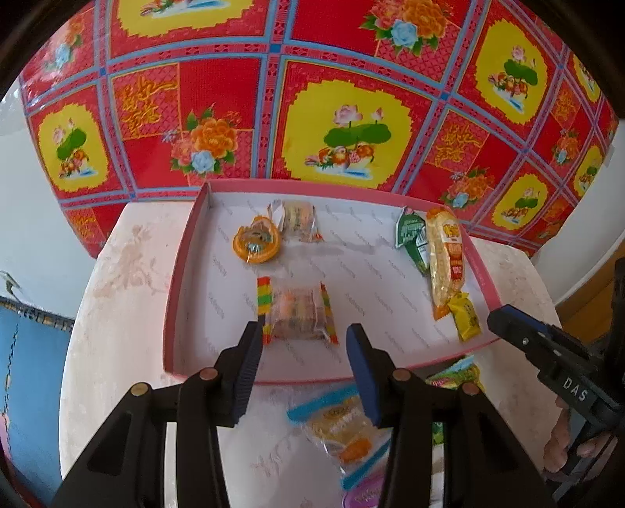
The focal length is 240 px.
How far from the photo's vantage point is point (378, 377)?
7.6 centimetres

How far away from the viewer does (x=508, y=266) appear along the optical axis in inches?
10.36

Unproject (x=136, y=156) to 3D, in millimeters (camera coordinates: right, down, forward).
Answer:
(-160, -106, 172)

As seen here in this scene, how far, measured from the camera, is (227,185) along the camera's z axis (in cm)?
20.7

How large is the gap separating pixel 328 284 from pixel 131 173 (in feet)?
0.737

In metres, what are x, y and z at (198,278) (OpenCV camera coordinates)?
(-0.081, 0.009, 0.173)

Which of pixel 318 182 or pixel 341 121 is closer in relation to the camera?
pixel 341 121

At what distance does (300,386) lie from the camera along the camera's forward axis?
5.60 inches

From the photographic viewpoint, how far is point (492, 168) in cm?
19.9

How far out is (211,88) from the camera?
137 mm

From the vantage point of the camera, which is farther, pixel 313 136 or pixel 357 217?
pixel 357 217

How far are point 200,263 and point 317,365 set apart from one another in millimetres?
119

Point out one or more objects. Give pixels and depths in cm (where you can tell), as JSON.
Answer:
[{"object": "green sachet", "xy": [409, 235], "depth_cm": 21.6}, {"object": "blue-edged pack", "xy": [343, 426], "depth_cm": 11.6}, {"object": "red floral cloth", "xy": [313, 98], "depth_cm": 15.5}, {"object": "orange jelly cup", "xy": [256, 243], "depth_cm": 18.2}, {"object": "pink-rimmed tray", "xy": [184, 289], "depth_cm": 15.2}, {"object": "clear rainbow-edged snack pack", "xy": [297, 313]}]

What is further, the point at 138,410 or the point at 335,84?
the point at 335,84

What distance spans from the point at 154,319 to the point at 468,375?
23.9 centimetres

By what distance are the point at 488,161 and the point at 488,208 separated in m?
0.086

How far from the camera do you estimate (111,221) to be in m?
0.227

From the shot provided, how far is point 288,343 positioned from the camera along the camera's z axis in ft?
0.519
